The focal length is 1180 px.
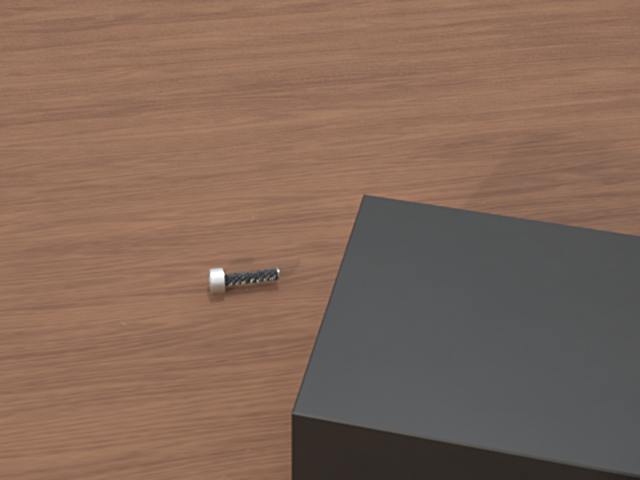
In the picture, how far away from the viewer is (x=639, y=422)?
0.494 metres

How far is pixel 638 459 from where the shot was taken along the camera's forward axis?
479 millimetres

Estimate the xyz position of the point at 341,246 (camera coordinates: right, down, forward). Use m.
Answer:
(0.013, 0.004, 0.728)

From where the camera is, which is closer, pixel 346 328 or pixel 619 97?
pixel 346 328

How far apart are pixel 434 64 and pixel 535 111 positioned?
0.305ft

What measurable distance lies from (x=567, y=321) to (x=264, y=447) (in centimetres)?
17.0

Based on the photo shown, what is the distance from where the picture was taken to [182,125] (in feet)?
2.713

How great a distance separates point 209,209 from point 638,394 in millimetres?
334

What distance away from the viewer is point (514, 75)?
2.906 feet

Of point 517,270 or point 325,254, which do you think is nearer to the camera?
point 517,270

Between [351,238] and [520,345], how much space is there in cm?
10.5

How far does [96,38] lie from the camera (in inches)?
36.12

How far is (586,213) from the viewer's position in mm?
757

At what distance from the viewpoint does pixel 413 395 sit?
1.653 feet

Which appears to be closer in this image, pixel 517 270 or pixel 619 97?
pixel 517 270

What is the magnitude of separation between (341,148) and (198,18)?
0.211 meters

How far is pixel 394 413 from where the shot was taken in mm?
496

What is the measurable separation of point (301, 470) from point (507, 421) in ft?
0.307

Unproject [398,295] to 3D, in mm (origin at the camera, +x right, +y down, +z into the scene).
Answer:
(37, 26, 553)

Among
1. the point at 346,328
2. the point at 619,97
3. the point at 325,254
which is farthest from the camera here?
the point at 619,97

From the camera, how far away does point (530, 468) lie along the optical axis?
0.484 metres

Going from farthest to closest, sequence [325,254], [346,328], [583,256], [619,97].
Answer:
1. [619,97]
2. [325,254]
3. [583,256]
4. [346,328]

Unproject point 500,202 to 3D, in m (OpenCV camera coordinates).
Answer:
(0.117, -0.024, 0.765)
